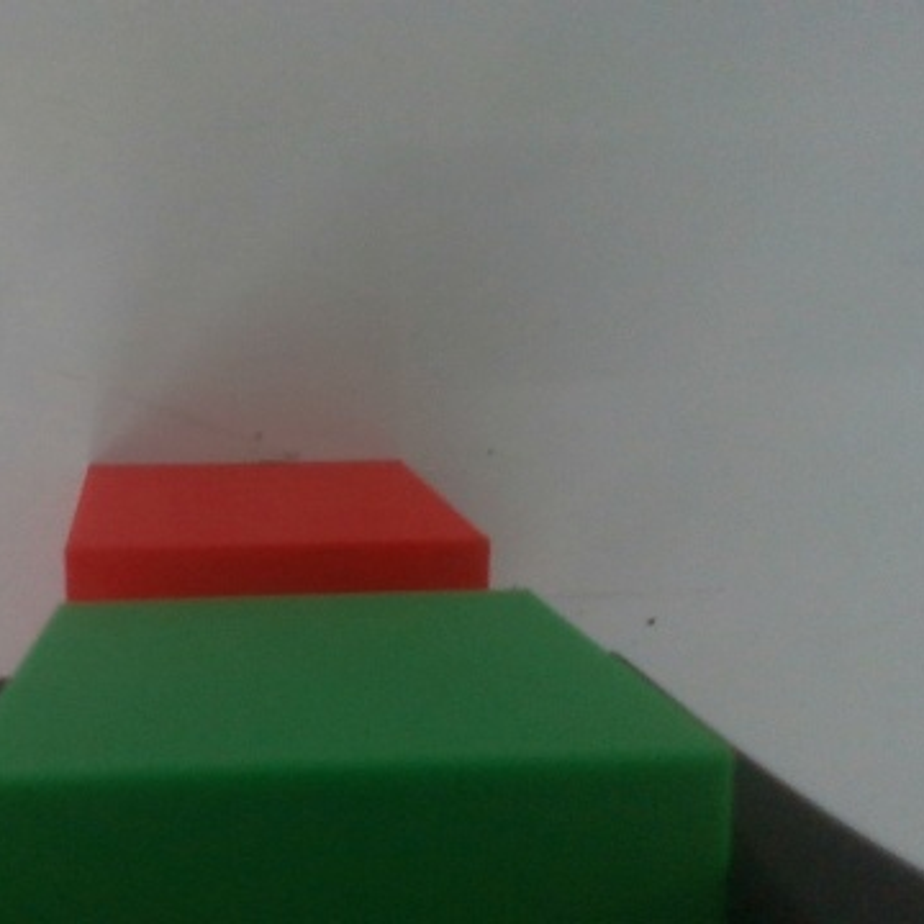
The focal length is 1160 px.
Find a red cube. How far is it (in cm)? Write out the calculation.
Pixel: (278, 530)
Edge pixels: (69, 533), (472, 526)
Span in the image = sqrt((472 - 69)^2 + (533 - 526)^2) = 403 px
True span: about 5.3 cm
Distance = focal length * true span / span in the image = 1160 * 5.3 / 403 = 15.3 cm
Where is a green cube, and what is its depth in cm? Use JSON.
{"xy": [334, 748], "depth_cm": 8.7}
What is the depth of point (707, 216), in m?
0.178
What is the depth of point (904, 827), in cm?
20.0
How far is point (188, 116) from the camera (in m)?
0.168
